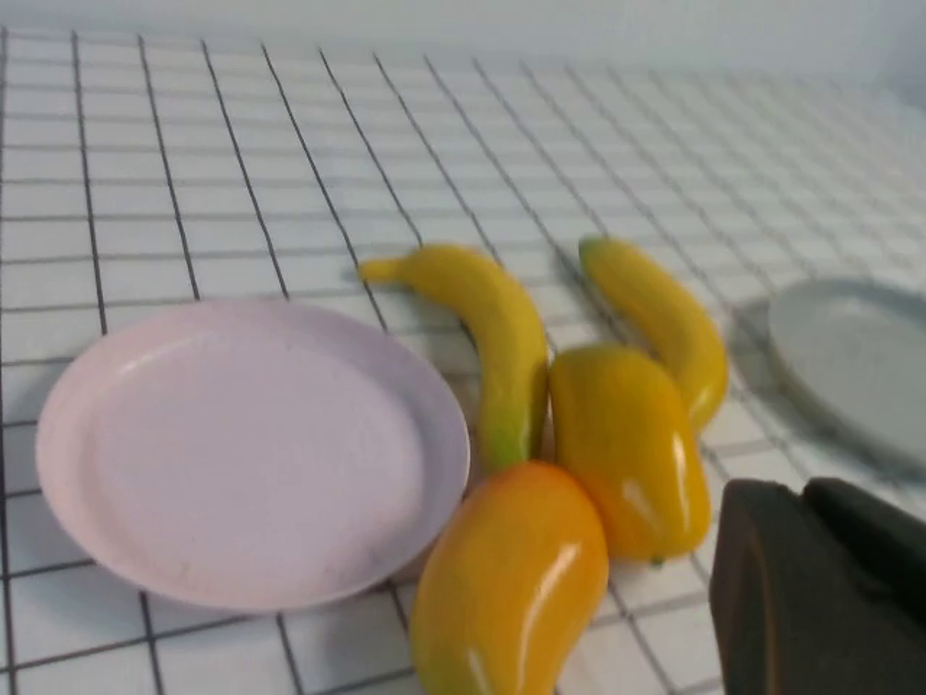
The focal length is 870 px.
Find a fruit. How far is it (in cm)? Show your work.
Position in the image: (512, 582)
Endpoints: (435, 549), (583, 629)
Size in the image = sqrt((583 - 435)^2 + (629 - 549)^2) = 168 px
Physical size ≈ 6.1 cm
Depth = focal length * physical size / size in the image = 870 * 6.1 / 168 = 31.6 cm
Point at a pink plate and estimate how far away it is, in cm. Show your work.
Position in the image: (252, 456)
Endpoints: (38, 456), (468, 456)
Size in the image = 468 - 38 = 430 px
Physical size ≈ 18.0 cm
Depth = focal length * physical size / size in the image = 870 * 18.0 / 430 = 36.4 cm
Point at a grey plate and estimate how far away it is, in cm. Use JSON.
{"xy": [847, 336], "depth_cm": 53.2}
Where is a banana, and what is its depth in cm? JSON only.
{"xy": [449, 274], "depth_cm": 49.1}
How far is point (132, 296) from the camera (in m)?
0.46
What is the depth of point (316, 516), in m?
0.38
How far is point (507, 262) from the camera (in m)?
0.55
